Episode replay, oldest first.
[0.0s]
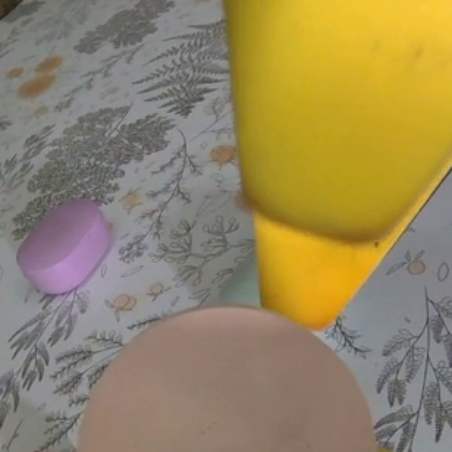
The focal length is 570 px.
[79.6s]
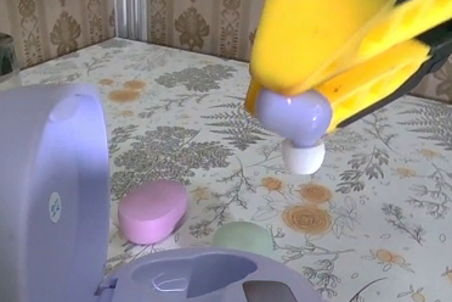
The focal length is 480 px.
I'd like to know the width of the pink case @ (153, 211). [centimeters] 4.9 cm
